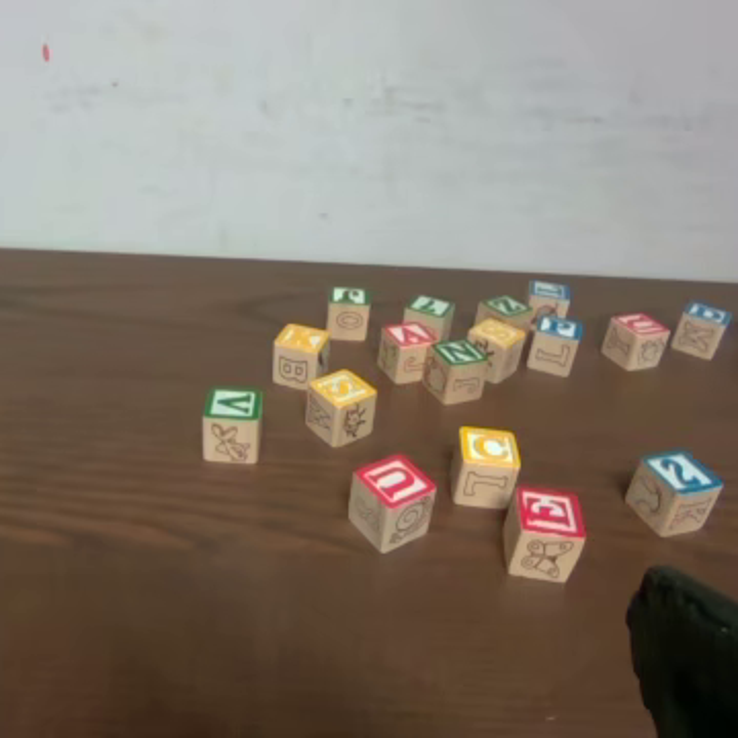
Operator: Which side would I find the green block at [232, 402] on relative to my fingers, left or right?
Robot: left
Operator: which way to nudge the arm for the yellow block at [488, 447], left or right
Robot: right
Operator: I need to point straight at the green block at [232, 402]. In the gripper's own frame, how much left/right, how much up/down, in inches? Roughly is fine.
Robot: left 2 in, then down 4 in
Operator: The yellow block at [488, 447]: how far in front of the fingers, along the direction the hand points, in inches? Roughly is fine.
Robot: approx. 9 in
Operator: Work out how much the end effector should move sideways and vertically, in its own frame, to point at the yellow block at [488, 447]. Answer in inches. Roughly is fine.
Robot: right 4 in, then down 5 in
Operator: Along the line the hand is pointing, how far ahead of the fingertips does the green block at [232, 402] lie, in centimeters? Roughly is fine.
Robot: approx. 25 cm
